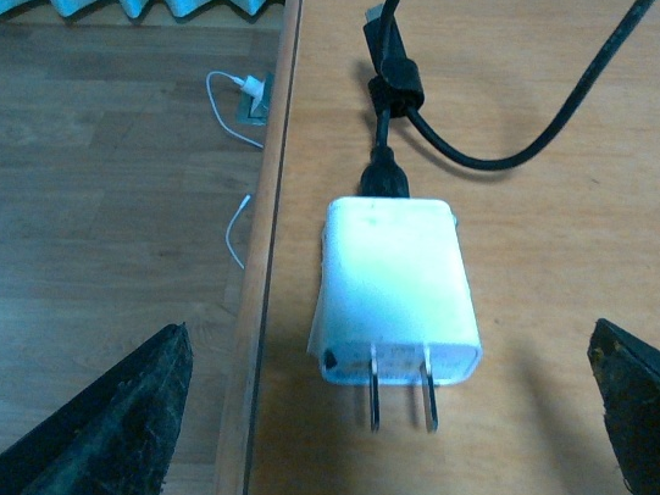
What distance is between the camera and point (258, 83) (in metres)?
0.999

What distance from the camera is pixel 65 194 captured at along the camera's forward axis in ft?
2.807

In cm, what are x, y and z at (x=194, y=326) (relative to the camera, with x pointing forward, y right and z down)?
(71.1, -19.7, 11.5)

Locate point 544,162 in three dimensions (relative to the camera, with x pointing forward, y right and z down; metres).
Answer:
(0.181, 0.081, -0.032)

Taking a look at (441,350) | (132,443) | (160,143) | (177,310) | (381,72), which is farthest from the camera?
(160,143)

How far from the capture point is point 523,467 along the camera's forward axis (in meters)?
0.115

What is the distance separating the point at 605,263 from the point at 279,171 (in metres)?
0.114

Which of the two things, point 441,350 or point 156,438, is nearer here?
point 156,438

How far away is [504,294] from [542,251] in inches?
0.90

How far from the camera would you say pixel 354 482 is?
11.2 cm

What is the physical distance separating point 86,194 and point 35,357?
307mm

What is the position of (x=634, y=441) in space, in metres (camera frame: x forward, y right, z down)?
(0.085, 0.054, 0.035)

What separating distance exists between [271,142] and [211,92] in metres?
0.915

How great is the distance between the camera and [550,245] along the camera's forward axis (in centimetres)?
15.6

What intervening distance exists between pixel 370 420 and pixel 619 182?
0.423ft

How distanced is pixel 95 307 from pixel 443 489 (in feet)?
2.360

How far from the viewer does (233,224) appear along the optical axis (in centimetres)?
82.3

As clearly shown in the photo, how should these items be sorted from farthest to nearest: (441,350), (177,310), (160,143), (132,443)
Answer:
(160,143) → (177,310) → (441,350) → (132,443)

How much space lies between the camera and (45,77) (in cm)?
105.1

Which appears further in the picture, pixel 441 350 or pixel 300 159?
pixel 300 159

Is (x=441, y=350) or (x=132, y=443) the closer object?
(x=132, y=443)

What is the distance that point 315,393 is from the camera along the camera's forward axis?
12.5 cm

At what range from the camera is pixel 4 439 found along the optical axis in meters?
0.608
